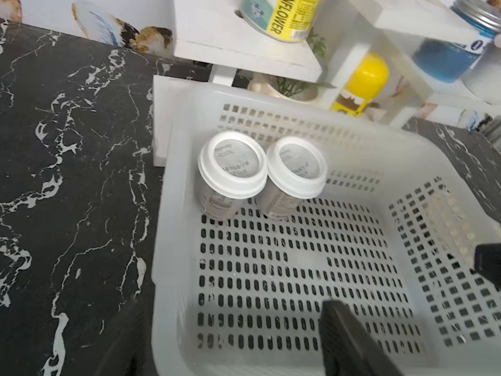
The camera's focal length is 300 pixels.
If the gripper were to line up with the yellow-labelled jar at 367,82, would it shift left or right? The answer is right.
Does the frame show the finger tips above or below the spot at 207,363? The finger tips appear above the spot at 207,363 in the frame.
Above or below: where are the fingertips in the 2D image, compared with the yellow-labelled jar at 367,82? The fingertips appear below the yellow-labelled jar at 367,82 in the 2D image.
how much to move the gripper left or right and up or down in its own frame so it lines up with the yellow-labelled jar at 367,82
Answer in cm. To line the gripper up with the yellow-labelled jar at 367,82 in its own frame, it should move 18.6 centimeters right and 3.2 centimeters down.
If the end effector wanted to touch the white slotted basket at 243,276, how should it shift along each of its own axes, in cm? In the end effector's own frame, reaching the white slotted basket at 243,276 takes a move of 0.8 centimeters right, 16.5 centimeters down and 15.8 centimeters forward.
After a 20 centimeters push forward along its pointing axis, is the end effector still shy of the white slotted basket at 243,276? no
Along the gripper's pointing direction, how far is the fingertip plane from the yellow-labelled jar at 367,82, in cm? 35.7 centimeters along the approach axis.
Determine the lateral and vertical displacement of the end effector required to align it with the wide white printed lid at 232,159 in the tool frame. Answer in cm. Move the gripper 0.4 centimeters left and 6.4 centimeters down.
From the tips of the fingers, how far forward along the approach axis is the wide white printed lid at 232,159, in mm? Roughly 206 millimeters.
